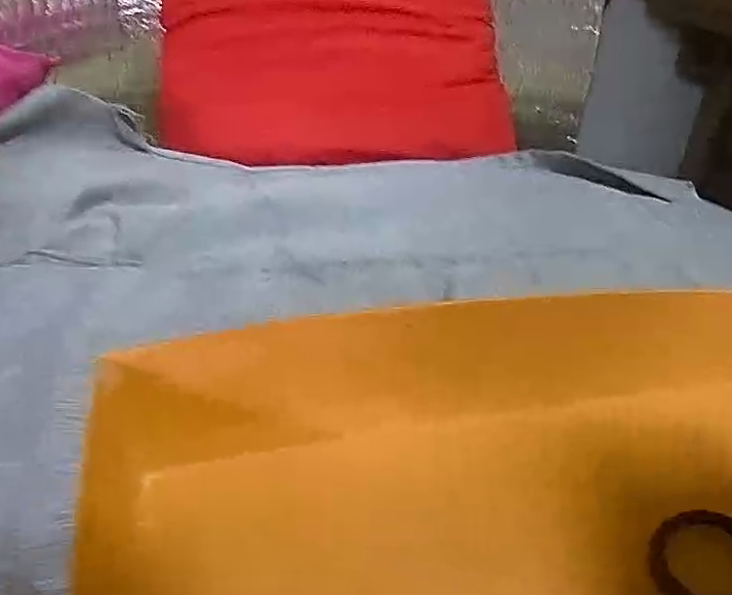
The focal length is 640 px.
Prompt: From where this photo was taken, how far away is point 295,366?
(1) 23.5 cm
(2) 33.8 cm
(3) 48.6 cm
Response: (1) 23.5 cm

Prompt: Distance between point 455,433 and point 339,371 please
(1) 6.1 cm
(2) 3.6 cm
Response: (1) 6.1 cm

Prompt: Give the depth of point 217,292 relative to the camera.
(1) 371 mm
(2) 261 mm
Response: (1) 371 mm

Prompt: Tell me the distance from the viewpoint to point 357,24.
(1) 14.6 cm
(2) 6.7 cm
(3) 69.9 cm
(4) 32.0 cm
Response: (3) 69.9 cm

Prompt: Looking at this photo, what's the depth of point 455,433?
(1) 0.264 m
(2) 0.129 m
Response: (1) 0.264 m

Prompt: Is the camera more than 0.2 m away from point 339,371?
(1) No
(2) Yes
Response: (2) Yes

